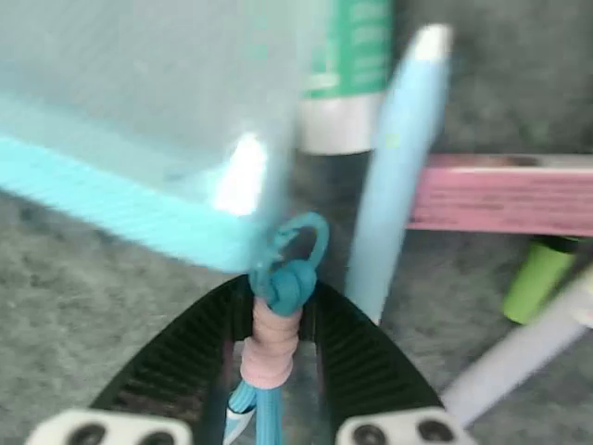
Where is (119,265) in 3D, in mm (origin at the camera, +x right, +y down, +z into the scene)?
(-56, 13, 125)

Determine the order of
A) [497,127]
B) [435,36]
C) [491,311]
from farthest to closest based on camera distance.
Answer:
[491,311], [497,127], [435,36]

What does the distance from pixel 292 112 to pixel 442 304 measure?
75mm

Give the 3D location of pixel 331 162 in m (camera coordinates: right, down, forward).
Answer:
(0.007, -0.016, 0.113)

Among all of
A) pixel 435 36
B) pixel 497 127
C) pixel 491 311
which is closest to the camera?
pixel 435 36

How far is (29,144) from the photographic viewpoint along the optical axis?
0.357 ft

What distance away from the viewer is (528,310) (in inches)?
4.89

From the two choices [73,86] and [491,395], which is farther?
[491,395]

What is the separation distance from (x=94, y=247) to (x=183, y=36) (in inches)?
2.57

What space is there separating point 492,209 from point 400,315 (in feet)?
0.156

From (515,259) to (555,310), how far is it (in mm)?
19

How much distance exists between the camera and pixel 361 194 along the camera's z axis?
117 mm

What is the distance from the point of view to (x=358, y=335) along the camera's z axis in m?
0.100

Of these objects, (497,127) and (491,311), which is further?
(491,311)

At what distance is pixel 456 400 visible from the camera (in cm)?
13.5

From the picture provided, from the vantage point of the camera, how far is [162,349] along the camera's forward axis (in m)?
0.094

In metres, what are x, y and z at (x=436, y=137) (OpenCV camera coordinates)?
(0.035, -0.023, 0.111)

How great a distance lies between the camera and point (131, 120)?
0.108 meters

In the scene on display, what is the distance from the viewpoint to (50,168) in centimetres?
10.9

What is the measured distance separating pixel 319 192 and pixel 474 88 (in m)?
0.048

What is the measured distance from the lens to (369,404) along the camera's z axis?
0.083 m

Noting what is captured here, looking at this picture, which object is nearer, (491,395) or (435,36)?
(435,36)

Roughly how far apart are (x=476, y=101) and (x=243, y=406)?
116 millimetres
